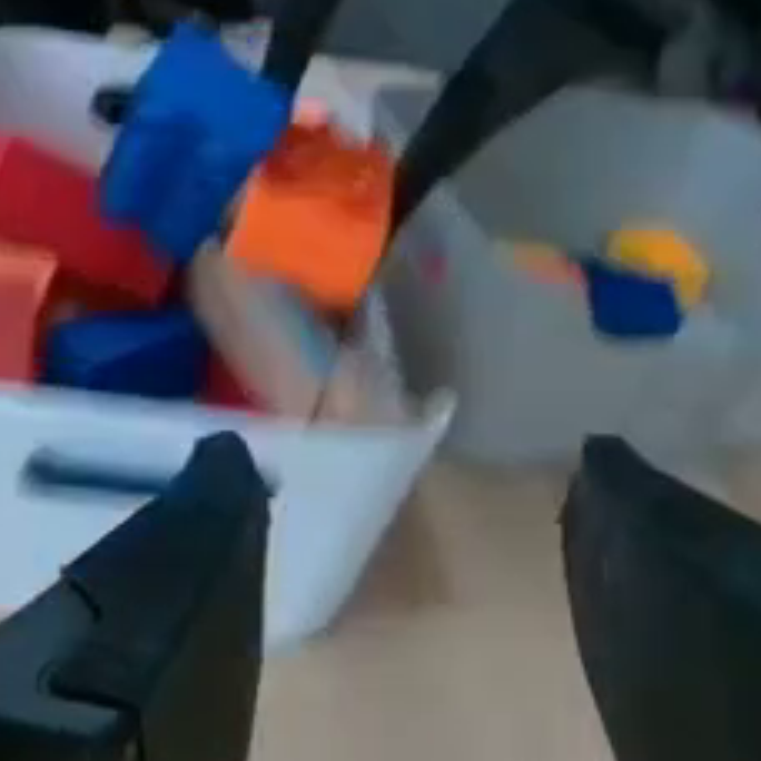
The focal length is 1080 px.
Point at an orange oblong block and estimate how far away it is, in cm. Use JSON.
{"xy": [312, 215], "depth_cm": 23.8}
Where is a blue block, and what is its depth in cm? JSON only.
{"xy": [208, 118], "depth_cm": 23.5}
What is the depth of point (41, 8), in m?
0.42
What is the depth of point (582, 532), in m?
0.10
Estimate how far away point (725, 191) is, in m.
0.48
